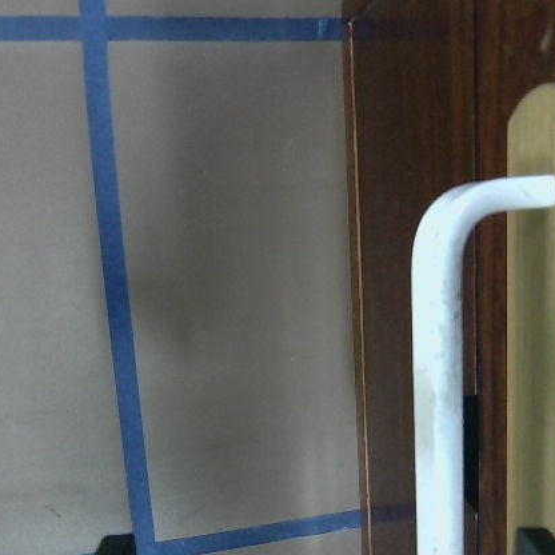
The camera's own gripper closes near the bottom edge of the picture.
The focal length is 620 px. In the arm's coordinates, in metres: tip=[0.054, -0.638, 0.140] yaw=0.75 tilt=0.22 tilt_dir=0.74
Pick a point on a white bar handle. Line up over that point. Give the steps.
White bar handle: at (439, 400)
Spot straight below the gripper: (236, 408)
Gap right in the picture ≈ 0.024 m
Gap up in the picture ≈ 0.040 m
Picture right, in the arm's axes = (cos(yaw), sin(yaw)) = (cos(0.75), sin(0.75)) = (0.732, 0.682)
Picture up, in the arm's axes = (-sin(yaw), cos(yaw)) = (-0.682, 0.732)
Move = gap right * picture right + gap up * picture up = 0.024 * (0.732, 0.682) + 0.040 * (-0.682, 0.732) = (-0.010, 0.046) m
Goal = tip + move = (0.054, -0.638) + (-0.010, 0.046) = (0.044, -0.592) m
Distance to move = sqrt((-0.010)^2 + 0.046^2) = 0.047 m
Already lined up (within 0.02 m)? 0.047 >= 0.02, so no
